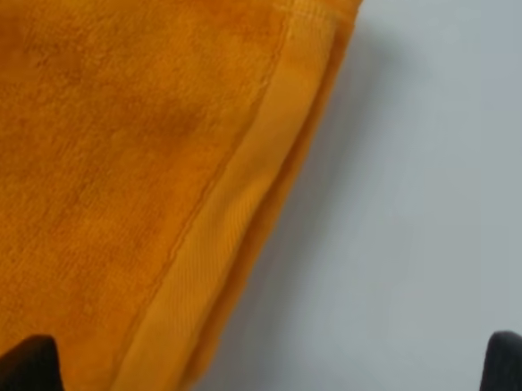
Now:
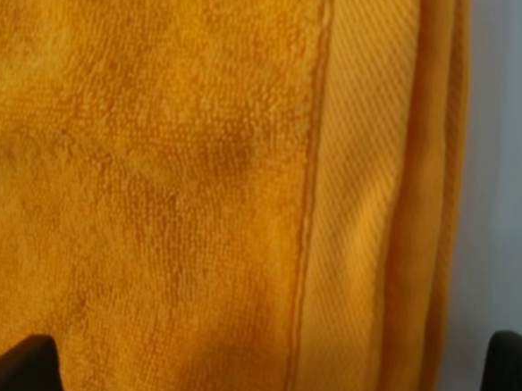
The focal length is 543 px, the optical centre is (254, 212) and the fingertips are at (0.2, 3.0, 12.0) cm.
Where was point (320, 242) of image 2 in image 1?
[215, 199]
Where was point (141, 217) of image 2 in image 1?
[80, 131]
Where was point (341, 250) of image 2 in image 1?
[226, 209]
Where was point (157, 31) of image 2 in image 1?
[153, 27]
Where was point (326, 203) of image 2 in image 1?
[229, 178]
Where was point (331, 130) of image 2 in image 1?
[248, 141]
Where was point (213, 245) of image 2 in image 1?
[128, 175]
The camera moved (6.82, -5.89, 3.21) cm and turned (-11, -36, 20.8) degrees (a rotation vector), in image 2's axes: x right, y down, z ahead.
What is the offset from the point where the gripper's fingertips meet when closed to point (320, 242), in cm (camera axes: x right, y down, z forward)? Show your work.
Same point in image 1: (215, 199)
Lens distortion: small
Corrected for the turn = (215, 199) rotated by (11, 36, -20.8) degrees = (562, 26)
Disparity in x = 562 − 320 = 242 px
Pixels from centre = 562 − 254 = 308 px
Depth = (focal length × move right − pixels from centre × move ahead) / disparity = (543 × 6.82 − 308 × 3.21) / 242 = (3703.26 − 988.68) / 242 = 2714.58 / 242 = 11.2 cm
Right of the camera = (x − centre x) × depth / focal length = (320 − 254) × 11.2 / 543 = 1.4 cm
Down from the camera = (y − centre y) × depth / focal length = (242 − 212) × 11.2 / 543 = 0.6 cm
Offset = (right, down, depth) − fingertips = (1.4, 0.6, 11.2) − (0.2, 3.0, 12.0) = (1.2, -2.4, -0.8) cm
Is that point where the fingertips would close? no
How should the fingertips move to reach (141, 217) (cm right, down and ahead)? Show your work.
Same point in image 1: (80, 131)
Lens distortion: small
Corrected for the turn = (80, 131) rotated by (11, 36, -20.8) degrees = (387, 27)
Disparity in x = 387 − 141 = 246 px
Pixels from centre = 387 − 254 = 133 px
Depth = (focal length × move right − pixels from centre × move ahead) / disparity = (543 × 6.82 − 133 × 3.21) / 246 = (3703.26 − 426.93) / 246 = 3276.33 / 246 = 13.3 cm
Right of the camera = (x − centre x) × depth / focal length = (141 − 254) × 13.3 / 543 = -2.8 cm
Down from the camera = (y − centre y) × depth / focal length = (217 − 212) × 13.3 / 543 = 0.1 cm
Offset = (right, down, depth) − fingertips = (-2.8, 0.1, 13.3) − (0.2, 3.0, 12.0) = (-3.0, -2.9, 1.3) cm
Is that point where the fingertips would close? no
